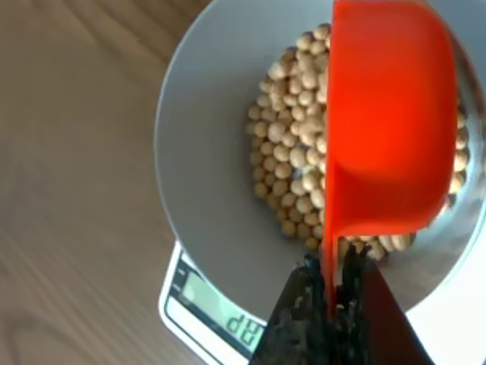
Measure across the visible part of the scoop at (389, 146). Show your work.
True size ≈ 2.6 cm
Opposite edges: (326, 144), (454, 149)
Apparent size = √((454 − 326)² + (149 − 144)²) = 128 px
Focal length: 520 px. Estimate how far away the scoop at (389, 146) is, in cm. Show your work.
Depth = focal length × true size / apparent size = 520 × 2.6 / 128 = 10.6 cm
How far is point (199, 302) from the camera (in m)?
0.266
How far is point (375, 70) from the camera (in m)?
0.102
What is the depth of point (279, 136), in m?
0.204
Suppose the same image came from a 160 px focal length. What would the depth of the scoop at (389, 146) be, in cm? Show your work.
Depth = focal length × true size / apparent size = 160 × 2.6 / 128 = 3.2 cm
